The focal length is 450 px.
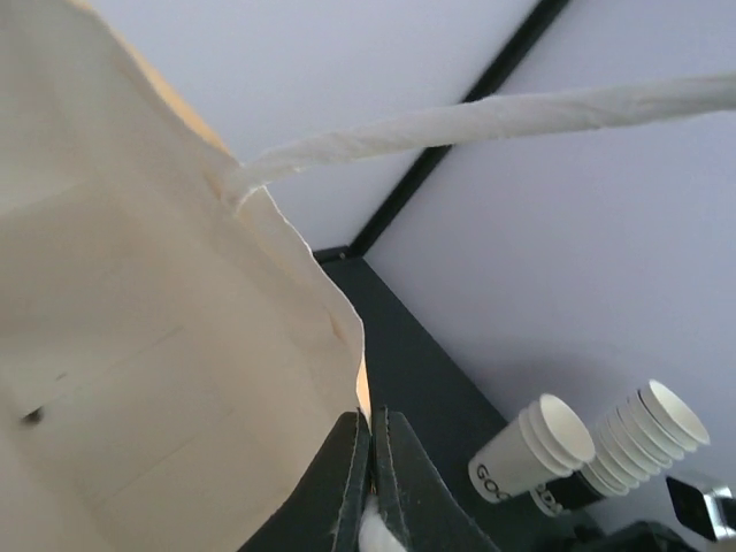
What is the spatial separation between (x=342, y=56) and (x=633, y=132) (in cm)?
44.3

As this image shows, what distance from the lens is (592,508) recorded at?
28.58 inches

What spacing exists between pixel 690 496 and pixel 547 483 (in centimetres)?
29.1

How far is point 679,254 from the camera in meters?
0.629

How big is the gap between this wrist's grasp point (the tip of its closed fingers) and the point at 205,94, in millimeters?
356

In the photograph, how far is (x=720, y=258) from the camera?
1.987ft

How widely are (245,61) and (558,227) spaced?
0.531 m

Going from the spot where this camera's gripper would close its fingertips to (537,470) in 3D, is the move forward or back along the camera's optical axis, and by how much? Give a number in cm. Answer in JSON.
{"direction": "forward", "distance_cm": 43.6}

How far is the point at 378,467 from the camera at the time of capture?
67mm

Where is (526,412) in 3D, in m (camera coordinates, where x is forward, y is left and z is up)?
(0.557, -0.194, -0.166)

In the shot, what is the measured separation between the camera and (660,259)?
2.108 feet

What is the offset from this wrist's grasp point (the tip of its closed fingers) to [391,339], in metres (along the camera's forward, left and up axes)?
(0.612, -0.034, -0.062)

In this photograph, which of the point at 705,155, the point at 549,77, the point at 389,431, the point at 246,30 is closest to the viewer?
the point at 389,431

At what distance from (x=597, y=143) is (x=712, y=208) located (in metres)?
0.175

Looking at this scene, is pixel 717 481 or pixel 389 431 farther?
pixel 717 481

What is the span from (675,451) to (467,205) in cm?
45.6

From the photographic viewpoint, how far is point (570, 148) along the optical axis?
678 mm

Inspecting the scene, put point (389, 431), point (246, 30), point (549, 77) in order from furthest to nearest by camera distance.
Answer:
point (549, 77), point (246, 30), point (389, 431)

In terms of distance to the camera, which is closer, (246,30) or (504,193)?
(246,30)

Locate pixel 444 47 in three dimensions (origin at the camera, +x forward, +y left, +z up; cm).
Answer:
(56.4, -9.4, 29.1)

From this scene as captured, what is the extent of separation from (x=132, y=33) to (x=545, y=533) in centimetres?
70.8

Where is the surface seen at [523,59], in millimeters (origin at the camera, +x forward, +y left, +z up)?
(689, -238, 338)

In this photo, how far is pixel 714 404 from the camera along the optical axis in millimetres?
636

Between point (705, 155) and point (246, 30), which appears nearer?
point (246, 30)

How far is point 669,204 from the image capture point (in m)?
0.626

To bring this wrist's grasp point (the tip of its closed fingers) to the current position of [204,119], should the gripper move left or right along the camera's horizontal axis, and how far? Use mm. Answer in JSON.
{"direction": "left", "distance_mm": 143}

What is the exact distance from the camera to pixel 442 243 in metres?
0.810
